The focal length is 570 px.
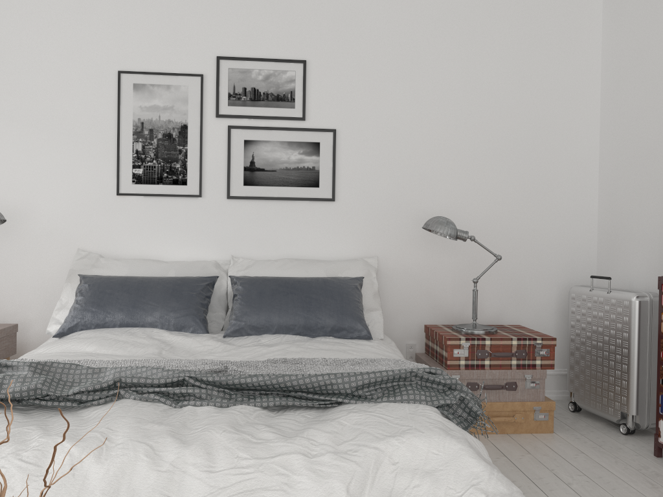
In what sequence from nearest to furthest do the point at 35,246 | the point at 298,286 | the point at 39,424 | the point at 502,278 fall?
the point at 39,424
the point at 298,286
the point at 35,246
the point at 502,278

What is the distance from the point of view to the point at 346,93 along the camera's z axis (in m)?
3.89

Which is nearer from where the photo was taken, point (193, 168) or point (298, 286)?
point (298, 286)

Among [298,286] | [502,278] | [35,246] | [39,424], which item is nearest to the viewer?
[39,424]

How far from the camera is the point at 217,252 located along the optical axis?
3.82 meters

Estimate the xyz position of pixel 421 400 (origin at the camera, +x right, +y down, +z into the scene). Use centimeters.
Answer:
(31, 52, 197)

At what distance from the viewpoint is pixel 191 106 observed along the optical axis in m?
3.79

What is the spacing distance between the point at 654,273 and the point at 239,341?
248cm

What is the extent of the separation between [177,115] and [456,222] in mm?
2017

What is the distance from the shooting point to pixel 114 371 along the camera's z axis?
2.14 m

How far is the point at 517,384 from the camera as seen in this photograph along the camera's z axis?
3.29m

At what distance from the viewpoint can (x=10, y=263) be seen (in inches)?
146

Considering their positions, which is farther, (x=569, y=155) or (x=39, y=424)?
(x=569, y=155)

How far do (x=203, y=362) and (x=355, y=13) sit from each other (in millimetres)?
2647

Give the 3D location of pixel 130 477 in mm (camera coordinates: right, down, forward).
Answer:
(-541, 616, 1544)

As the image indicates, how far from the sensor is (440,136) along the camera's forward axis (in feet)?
13.0

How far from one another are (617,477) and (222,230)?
264cm

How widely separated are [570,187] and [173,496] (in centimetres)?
345

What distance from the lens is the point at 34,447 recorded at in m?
1.60

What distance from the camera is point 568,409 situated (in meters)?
3.79

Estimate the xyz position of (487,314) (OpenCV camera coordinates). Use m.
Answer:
(1.09, 0.46, 4.00)

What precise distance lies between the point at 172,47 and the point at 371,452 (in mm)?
3094

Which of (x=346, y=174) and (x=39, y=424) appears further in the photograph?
(x=346, y=174)
